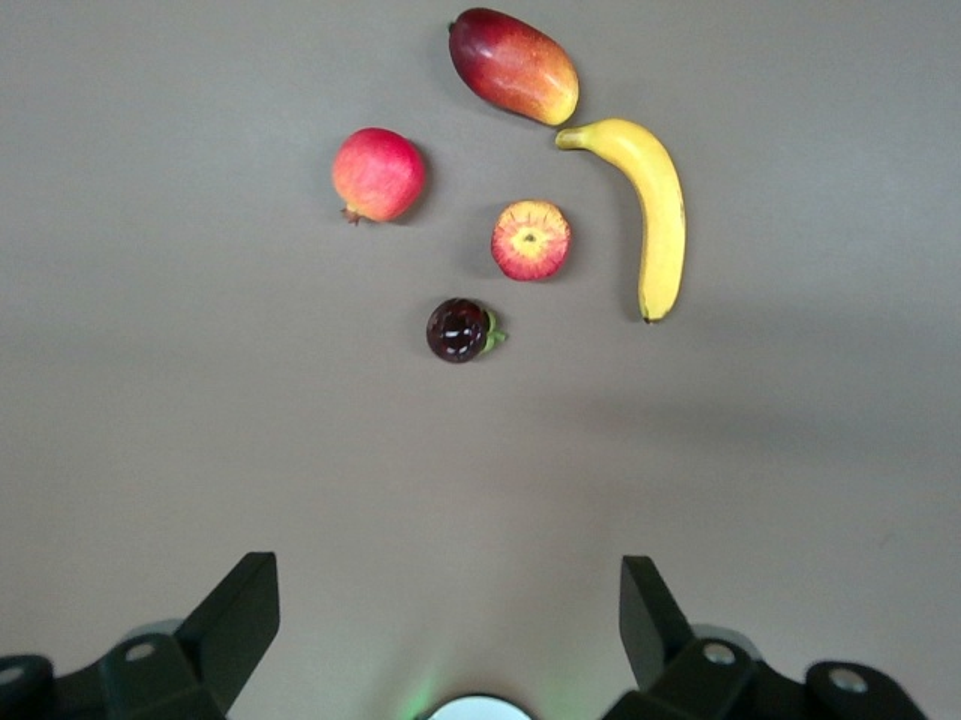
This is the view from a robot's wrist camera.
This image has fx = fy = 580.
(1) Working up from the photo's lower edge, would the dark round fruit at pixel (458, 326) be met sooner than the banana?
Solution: yes
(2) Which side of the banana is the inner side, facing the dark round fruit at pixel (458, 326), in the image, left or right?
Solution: left
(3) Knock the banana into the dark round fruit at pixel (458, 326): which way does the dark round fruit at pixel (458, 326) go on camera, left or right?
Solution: left
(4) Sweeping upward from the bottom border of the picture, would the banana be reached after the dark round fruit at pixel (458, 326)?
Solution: yes
